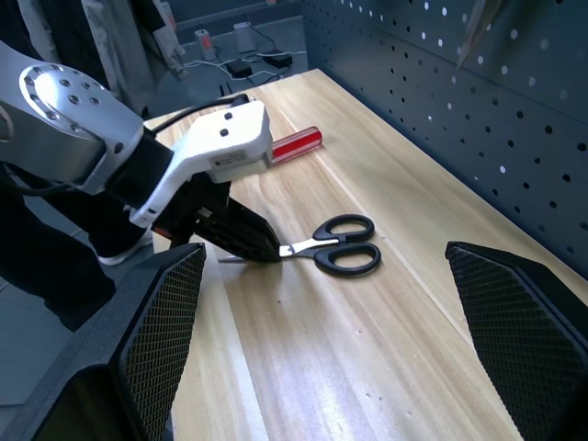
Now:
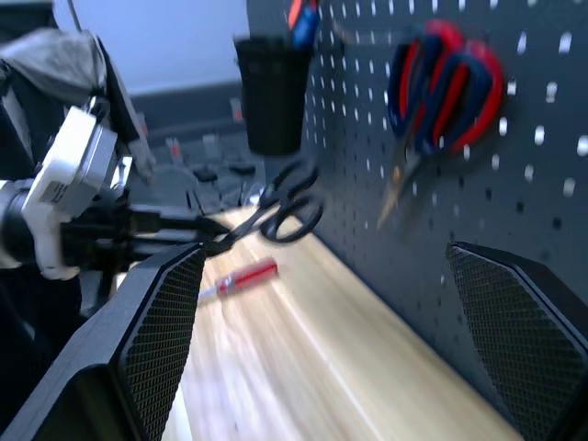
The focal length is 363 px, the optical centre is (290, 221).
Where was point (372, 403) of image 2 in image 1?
[438, 280]
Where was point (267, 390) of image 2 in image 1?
[313, 265]
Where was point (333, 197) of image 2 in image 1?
[392, 46]
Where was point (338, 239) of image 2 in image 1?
[396, 104]
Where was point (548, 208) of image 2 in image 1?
out of view
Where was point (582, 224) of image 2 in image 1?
out of view
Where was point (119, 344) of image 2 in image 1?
on the gripper
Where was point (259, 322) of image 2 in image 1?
[302, 196]
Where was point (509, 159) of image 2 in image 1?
out of view
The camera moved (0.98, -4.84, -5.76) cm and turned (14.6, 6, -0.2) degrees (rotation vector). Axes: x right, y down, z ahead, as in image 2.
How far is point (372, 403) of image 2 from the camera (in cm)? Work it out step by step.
In image 1: (438, 280)
Lens distortion: small
Corrected for the turn = (438, 280) rotated by (-14.6, -6, 0.2) degrees = (404, 378)
Disparity in x = 404 - 372 = 32 px
Pixels from centre = 404 - 290 = 114 px
Depth = (focal length * move right - pixels from centre * move ahead) / disparity = (363 * 0.98 - 114 * (-5.76)) / 32 = (355.74 - (-656.64)) / 32 = 1012.38 / 32 = 31.6 cm
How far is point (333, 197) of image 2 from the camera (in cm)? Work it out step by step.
In image 1: (392, 46)
Lens distortion: small
Corrected for the turn = (392, 46) rotated by (-14.6, -6, 0.2) degrees = (346, 152)
Disparity in y = 152 - 197 = -45 px
Pixels from centre = 152 - 221 = -69 px
Depth = (focal length * move down - pixels from centre * move ahead) / disparity = (363 * (-4.84) - (-69) * (-5.76)) / (-45) = (-1756.92 - 397.44) / (-45) = -2154.36 / (-45) = 47.9 cm
